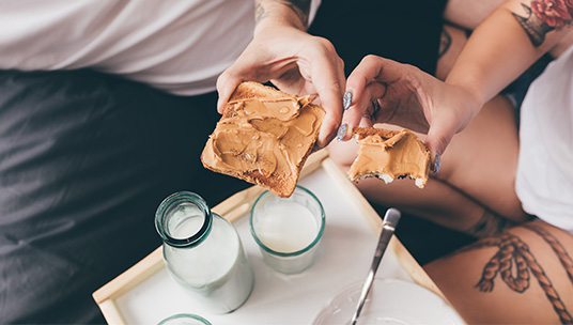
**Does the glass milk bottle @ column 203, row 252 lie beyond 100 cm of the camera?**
no

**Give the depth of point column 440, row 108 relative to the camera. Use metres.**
0.630

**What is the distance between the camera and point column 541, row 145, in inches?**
30.1

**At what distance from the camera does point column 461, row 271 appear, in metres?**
0.808

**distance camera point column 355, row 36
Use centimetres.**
85.1

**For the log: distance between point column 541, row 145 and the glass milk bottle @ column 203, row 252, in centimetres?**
51.1

